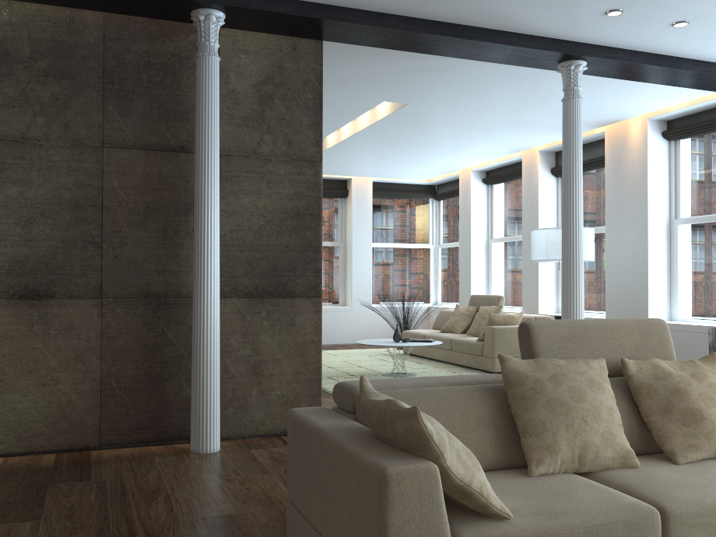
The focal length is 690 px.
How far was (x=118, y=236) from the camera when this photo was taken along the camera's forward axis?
4.57 meters

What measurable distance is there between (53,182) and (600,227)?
7.07 m

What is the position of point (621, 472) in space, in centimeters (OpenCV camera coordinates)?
(100, 77, 264)

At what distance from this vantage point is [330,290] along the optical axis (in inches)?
498

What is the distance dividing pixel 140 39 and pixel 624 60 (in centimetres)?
375

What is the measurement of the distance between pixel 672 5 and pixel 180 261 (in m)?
3.78

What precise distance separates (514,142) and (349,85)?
345 cm

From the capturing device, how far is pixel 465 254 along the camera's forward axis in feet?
38.6

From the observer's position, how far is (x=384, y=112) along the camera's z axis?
788cm

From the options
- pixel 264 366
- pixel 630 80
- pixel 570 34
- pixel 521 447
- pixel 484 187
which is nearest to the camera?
pixel 521 447

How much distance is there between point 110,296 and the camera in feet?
14.9

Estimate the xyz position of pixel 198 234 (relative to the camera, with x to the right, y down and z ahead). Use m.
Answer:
(-1.04, -0.22, 4.49)

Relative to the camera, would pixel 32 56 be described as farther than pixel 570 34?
No

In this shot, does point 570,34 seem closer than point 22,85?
No

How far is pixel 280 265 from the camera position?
498 cm

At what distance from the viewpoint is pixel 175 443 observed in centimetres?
470

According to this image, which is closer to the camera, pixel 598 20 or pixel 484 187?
pixel 598 20

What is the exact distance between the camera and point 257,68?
16.2 feet

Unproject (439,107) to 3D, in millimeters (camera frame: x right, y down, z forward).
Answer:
(871, -1732, 7431)

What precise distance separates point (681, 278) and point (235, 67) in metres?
5.70

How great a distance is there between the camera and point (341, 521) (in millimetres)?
2220

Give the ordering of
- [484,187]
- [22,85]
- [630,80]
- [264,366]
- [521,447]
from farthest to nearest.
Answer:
[484,187] > [630,80] > [264,366] > [22,85] > [521,447]

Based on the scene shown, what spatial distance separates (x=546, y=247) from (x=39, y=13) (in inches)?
217
